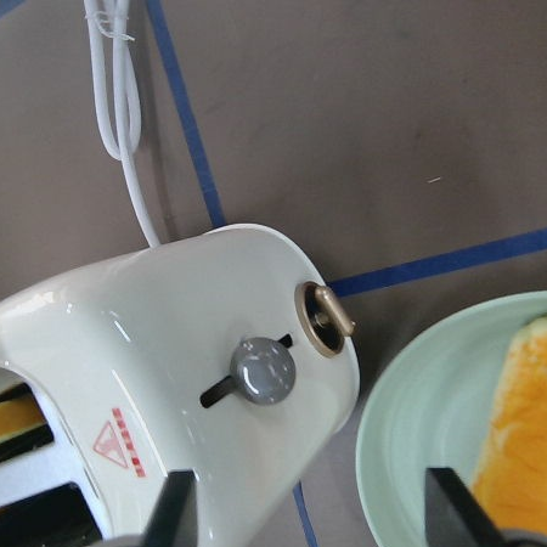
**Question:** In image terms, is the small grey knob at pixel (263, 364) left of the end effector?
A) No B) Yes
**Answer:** B

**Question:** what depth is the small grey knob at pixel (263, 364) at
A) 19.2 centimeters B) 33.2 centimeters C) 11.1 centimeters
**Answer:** A

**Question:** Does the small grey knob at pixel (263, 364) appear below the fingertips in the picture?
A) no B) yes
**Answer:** A

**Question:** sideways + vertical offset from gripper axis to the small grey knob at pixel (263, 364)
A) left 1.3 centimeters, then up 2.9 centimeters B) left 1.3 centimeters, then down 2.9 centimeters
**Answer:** A

